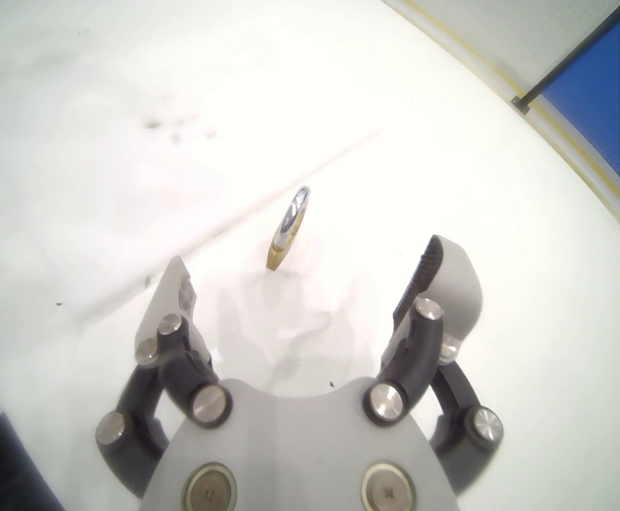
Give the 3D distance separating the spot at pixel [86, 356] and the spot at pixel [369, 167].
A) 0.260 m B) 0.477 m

A)

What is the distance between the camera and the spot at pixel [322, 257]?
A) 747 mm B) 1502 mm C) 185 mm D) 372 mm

C)

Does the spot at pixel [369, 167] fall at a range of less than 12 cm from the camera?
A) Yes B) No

B)

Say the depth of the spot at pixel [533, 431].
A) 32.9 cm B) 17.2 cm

B)

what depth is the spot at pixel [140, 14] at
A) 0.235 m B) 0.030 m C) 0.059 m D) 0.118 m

A)

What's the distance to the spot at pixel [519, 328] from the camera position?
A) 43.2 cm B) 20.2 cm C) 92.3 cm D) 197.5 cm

B)

